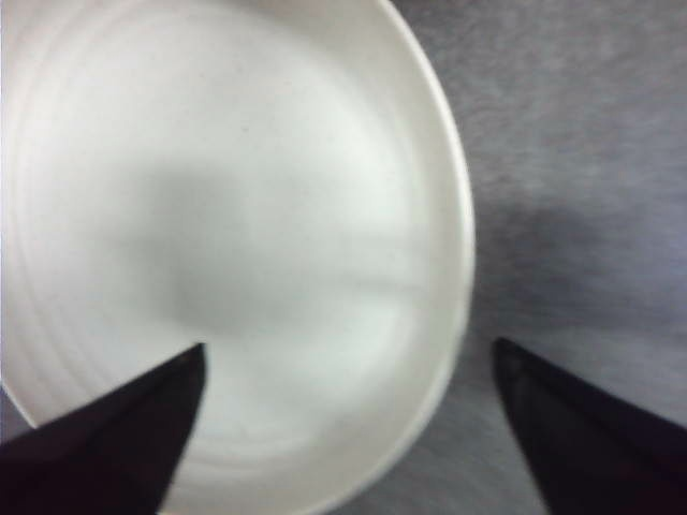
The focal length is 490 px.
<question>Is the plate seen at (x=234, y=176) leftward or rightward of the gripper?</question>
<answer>left</answer>
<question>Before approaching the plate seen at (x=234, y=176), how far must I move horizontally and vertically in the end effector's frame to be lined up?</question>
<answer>4.0 cm left and 3.9 cm up</answer>
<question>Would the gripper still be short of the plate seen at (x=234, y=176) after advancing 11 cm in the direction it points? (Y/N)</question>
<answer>N</answer>
